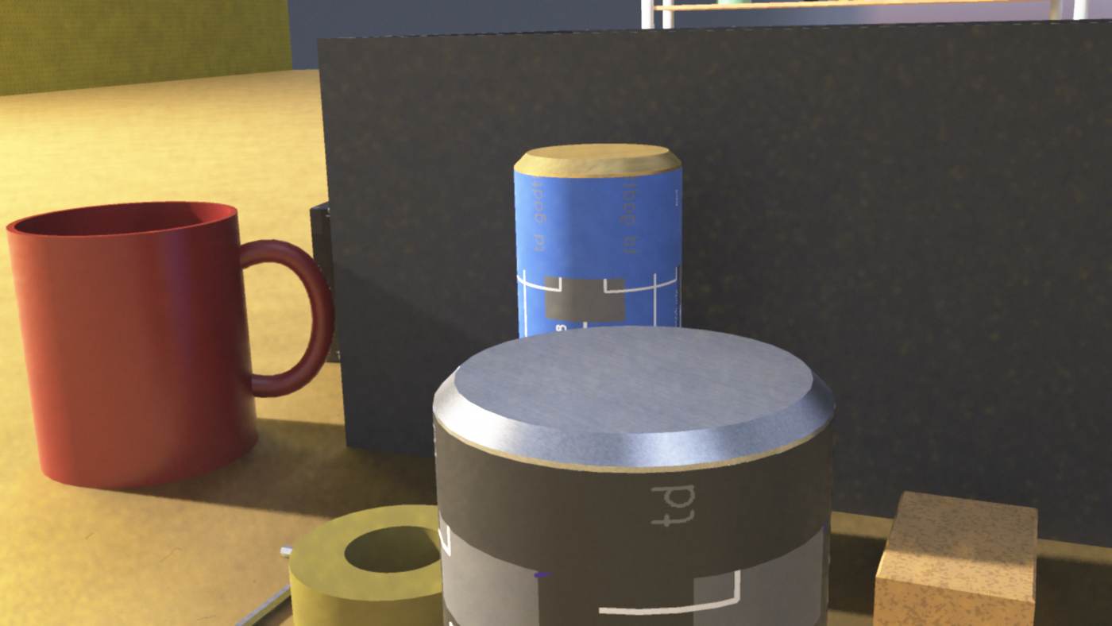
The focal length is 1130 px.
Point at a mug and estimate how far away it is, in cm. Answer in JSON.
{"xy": [148, 338], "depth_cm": 43.4}
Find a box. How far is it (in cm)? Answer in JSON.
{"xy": [957, 564], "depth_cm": 32.1}
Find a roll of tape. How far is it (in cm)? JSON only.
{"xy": [372, 550], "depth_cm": 35.8}
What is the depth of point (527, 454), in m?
0.180
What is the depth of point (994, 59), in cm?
35.4
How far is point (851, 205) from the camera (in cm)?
38.1
